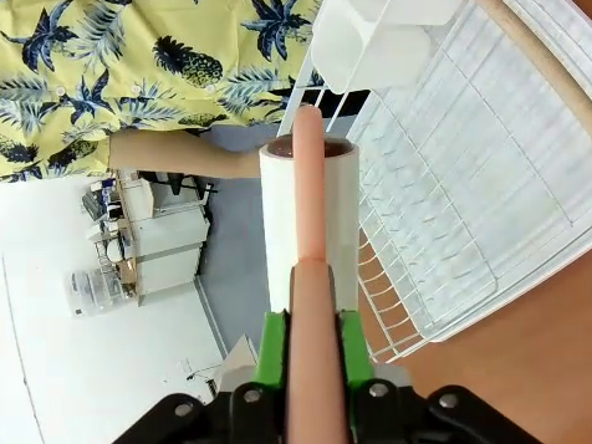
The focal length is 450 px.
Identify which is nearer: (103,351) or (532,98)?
(532,98)

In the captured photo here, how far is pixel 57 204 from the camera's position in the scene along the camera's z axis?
185.69 inches

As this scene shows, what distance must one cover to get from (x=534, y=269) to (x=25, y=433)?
5.388m

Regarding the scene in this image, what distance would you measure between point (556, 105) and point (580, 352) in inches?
9.75

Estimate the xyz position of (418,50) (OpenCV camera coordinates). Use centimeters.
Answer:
(12.2, -17.4, 42.1)

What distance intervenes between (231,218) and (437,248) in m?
3.718

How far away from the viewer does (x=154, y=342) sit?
16.403 feet

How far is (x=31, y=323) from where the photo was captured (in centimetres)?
456.8

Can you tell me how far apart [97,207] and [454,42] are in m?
4.623

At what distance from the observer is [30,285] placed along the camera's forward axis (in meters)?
4.744

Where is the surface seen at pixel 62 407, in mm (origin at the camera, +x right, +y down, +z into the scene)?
(-2641, 2050, 4294)

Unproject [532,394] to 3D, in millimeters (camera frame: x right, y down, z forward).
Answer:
(270, 199, 441)

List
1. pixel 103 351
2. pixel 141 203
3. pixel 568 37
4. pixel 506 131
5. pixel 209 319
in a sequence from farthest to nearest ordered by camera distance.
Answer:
pixel 209 319 → pixel 103 351 → pixel 141 203 → pixel 506 131 → pixel 568 37

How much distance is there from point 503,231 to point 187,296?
5269mm

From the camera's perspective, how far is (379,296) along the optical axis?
2.295ft

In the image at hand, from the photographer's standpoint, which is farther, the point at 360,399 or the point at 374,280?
the point at 374,280

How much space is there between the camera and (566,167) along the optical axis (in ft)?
1.187

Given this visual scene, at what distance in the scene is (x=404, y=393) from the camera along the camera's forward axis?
106 mm

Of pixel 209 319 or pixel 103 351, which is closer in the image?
pixel 103 351

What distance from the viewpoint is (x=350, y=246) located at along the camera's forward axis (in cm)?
19.7

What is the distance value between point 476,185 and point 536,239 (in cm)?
9.4

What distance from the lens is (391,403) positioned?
10.0 centimetres

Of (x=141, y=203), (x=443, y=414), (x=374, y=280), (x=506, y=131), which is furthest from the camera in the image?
(x=141, y=203)
